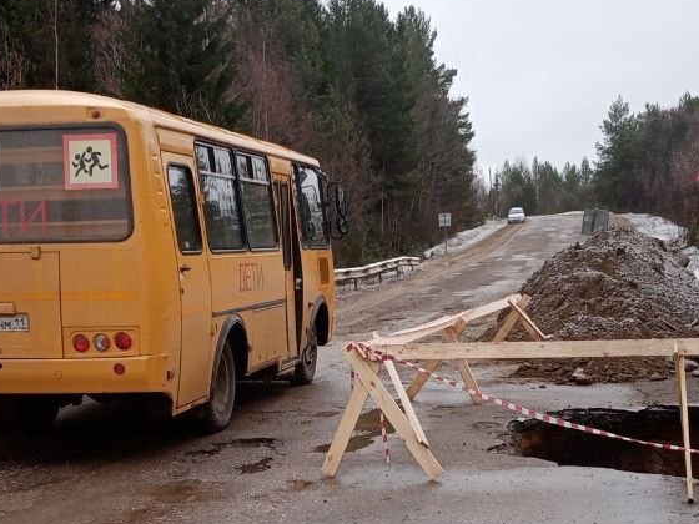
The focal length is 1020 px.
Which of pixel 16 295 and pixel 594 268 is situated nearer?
pixel 16 295

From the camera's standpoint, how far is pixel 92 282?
25.2 feet

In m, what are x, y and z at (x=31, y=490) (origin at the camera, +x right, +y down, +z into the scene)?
(-2.26, 1.63, 7.11)

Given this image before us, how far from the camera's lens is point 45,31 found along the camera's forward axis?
27.0 meters

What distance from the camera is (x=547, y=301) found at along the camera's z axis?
15.5 m

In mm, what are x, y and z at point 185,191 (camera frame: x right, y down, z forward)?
(-1398, -591, 8718)

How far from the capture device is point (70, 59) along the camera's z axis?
91.4 ft

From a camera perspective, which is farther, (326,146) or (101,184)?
(326,146)

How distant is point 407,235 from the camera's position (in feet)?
181

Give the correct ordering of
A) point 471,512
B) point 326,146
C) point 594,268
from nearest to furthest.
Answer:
1. point 471,512
2. point 594,268
3. point 326,146

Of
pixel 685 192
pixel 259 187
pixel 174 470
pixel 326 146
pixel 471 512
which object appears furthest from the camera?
pixel 685 192

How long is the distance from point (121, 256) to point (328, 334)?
6814 millimetres

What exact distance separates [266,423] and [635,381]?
4.85 metres

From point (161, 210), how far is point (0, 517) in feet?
8.79

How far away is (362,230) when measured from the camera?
142 ft

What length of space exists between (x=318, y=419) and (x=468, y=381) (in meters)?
1.54

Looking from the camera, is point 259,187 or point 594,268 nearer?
point 259,187

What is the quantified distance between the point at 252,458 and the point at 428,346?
5.84 ft

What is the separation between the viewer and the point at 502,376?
13.1m

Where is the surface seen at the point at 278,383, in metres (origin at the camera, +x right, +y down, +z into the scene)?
(-0.89, 1.54, 12.75)

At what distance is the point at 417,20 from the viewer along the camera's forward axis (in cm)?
7774

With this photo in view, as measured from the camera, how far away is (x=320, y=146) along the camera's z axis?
43.9 metres

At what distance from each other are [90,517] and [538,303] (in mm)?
10504
